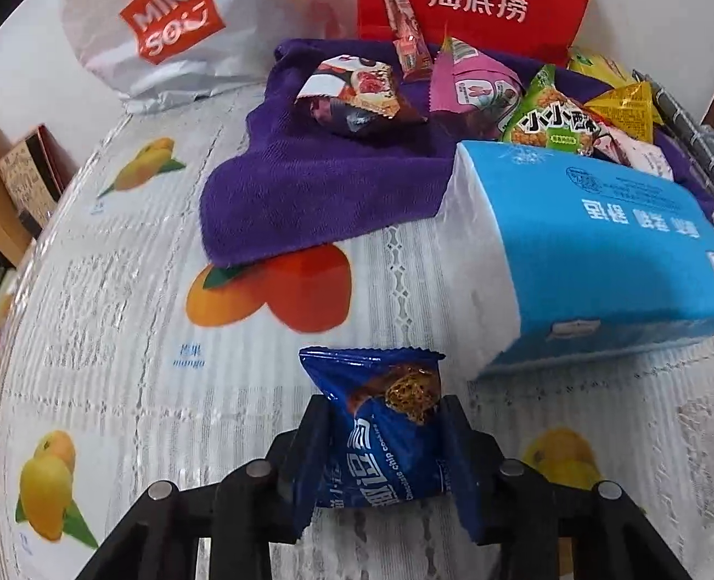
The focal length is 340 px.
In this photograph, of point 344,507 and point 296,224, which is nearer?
point 344,507

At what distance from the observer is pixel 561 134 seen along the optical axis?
5.31 inches

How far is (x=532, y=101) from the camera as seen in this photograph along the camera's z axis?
146 millimetres

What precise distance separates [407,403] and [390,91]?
14.7 cm

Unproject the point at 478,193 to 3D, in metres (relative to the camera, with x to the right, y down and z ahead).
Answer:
(0.041, -0.034, 0.107)

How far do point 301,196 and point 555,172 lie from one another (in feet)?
0.348

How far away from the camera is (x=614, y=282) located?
3.30 inches

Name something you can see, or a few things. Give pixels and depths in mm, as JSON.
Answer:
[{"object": "purple towel", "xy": [302, 196], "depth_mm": 145}, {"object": "blue chocolate-chip cookie packet", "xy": [384, 465], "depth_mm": 93}, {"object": "blue tissue pack", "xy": [609, 257], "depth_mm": 88}, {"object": "fruit-print tablecloth", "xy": [115, 322], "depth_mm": 147}]

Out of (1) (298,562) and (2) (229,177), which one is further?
(2) (229,177)

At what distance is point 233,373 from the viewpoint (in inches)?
5.19

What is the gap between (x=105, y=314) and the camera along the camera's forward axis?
150 millimetres

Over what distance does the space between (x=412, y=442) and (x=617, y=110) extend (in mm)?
318

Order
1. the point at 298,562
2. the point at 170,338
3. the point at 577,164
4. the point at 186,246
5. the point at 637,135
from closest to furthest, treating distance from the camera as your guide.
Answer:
the point at 298,562 → the point at 577,164 → the point at 170,338 → the point at 186,246 → the point at 637,135

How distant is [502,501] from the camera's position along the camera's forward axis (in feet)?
0.195

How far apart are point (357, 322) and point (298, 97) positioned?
0.128 metres

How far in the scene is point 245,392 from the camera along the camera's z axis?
12.7 centimetres

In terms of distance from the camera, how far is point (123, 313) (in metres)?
0.150

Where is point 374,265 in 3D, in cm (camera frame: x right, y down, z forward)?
(0.8, -1.2, 15.8)
